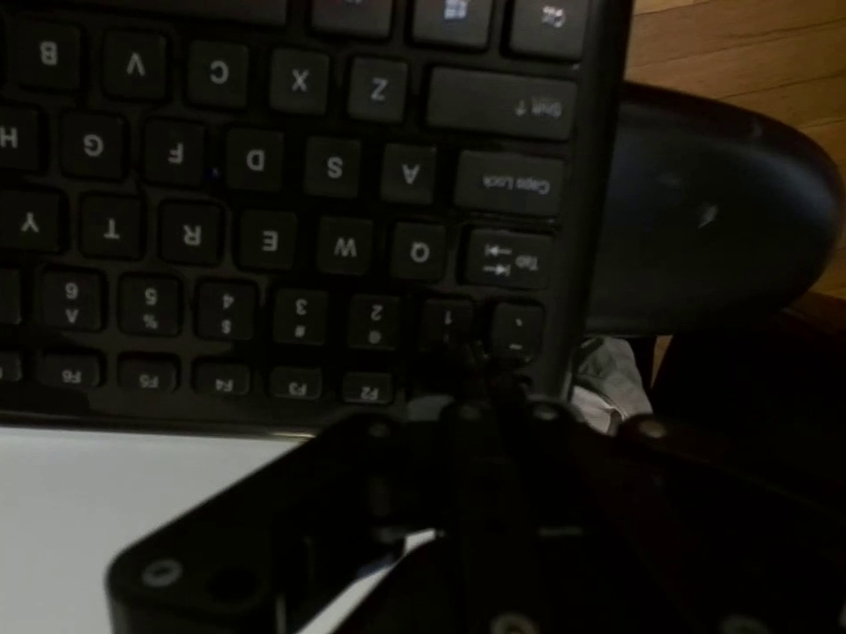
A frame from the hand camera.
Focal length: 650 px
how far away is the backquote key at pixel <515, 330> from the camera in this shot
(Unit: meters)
Estimated at 0.171 meters.
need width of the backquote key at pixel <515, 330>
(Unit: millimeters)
About 14 millimeters across.
